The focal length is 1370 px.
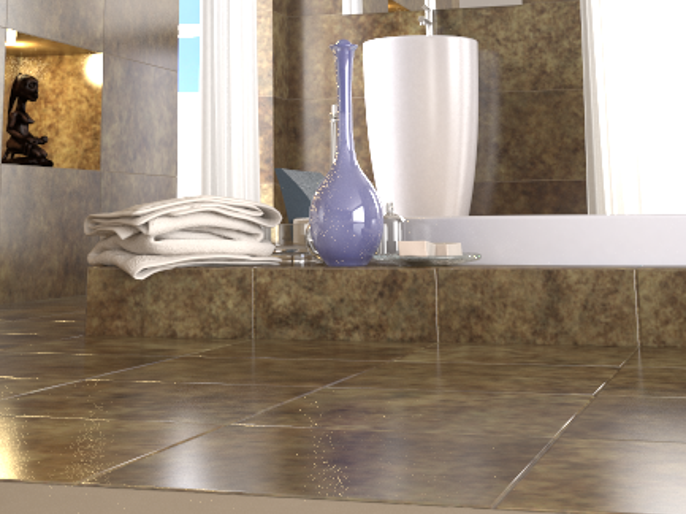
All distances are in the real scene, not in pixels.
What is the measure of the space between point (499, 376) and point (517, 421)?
413mm

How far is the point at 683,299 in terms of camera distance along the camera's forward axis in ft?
7.64

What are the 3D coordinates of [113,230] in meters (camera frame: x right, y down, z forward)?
(-0.42, -0.05, 2.59)

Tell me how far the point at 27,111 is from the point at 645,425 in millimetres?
3108

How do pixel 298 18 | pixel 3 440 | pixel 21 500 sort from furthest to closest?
pixel 298 18, pixel 3 440, pixel 21 500

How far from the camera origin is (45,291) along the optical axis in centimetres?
386

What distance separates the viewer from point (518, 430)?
4.69 ft

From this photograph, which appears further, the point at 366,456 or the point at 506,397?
the point at 506,397

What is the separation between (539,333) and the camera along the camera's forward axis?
239 cm

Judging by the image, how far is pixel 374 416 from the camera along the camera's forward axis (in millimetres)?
1535

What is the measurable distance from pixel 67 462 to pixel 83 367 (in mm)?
815

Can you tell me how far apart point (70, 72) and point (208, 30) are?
0.78 metres

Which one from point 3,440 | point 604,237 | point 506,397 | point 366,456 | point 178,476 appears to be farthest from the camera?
point 604,237

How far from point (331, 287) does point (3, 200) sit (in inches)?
56.7

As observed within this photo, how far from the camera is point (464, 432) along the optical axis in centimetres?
142

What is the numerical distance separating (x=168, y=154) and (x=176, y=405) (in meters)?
3.09

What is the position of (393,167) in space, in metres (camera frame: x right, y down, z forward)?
(0.19, -0.34, 5.34)

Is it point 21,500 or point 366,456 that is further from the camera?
point 366,456

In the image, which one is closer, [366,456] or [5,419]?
[366,456]

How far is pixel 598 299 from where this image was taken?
2.37 meters

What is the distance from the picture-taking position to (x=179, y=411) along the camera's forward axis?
5.18 ft

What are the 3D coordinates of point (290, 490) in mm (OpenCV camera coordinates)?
(-41, 172, 1124)

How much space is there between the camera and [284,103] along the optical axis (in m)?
5.82
